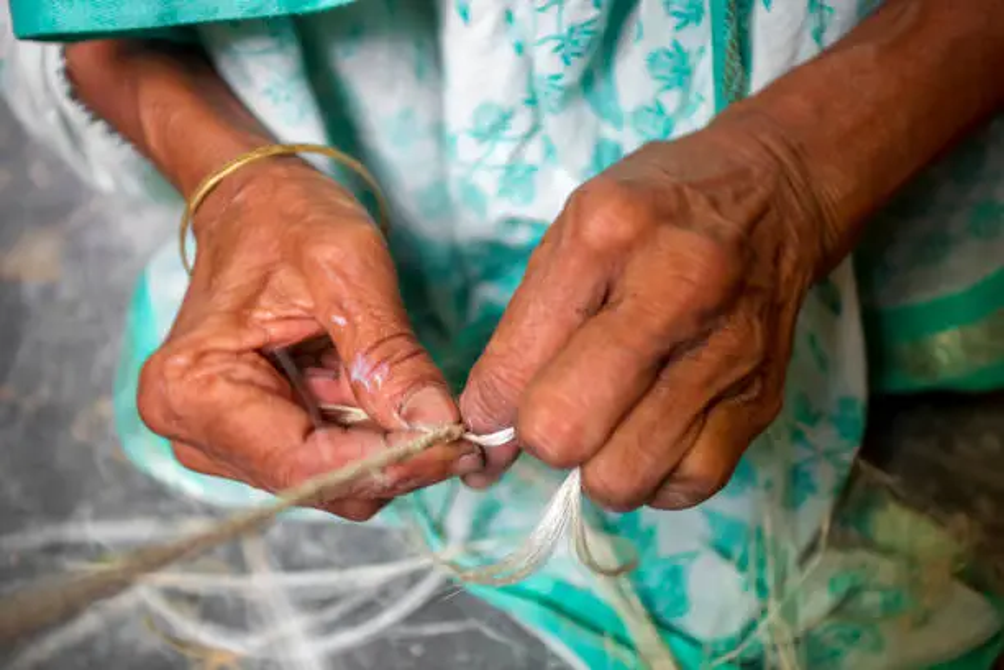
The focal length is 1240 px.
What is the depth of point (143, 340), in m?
0.455
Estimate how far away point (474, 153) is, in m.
0.418
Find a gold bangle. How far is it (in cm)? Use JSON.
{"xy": [269, 153], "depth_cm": 38.3}
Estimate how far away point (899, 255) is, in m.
0.445
